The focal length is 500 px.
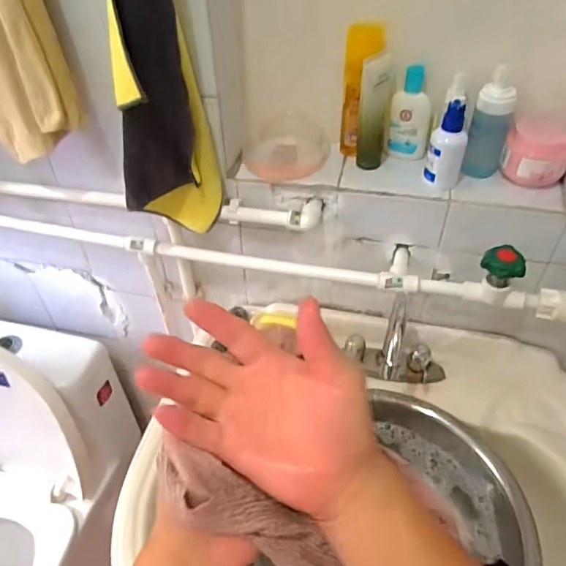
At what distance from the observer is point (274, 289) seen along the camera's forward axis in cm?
90.5

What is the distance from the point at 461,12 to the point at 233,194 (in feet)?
1.230

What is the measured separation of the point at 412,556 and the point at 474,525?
45.6 centimetres

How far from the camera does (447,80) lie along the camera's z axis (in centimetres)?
66.8

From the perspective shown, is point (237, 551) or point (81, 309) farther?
point (81, 309)

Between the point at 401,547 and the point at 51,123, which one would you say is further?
the point at 51,123

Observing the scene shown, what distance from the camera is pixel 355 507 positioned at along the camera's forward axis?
1.022ft

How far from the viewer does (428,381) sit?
80.4 cm

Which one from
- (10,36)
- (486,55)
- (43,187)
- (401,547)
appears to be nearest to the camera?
(401,547)

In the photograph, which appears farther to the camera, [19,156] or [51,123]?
[19,156]

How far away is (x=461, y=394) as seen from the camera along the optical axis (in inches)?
31.35

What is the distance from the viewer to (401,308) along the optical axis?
63.9cm

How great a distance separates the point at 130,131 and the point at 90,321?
1.861 ft

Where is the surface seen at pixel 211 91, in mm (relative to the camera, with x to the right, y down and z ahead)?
(-91, -245, 642)

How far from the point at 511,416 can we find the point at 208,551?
608 mm

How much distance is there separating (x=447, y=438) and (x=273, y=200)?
46.0cm

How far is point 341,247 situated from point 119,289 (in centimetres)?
48.0

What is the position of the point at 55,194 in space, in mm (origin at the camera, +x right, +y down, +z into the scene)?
(-357, -139, 792)

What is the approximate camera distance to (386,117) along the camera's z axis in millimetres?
704

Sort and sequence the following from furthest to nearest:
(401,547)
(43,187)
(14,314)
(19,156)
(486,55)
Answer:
(14,314)
(43,187)
(19,156)
(486,55)
(401,547)

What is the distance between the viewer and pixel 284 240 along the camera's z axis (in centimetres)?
78.8

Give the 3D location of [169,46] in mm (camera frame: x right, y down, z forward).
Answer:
(-133, -276, 588)

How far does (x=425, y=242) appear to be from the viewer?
2.401 ft
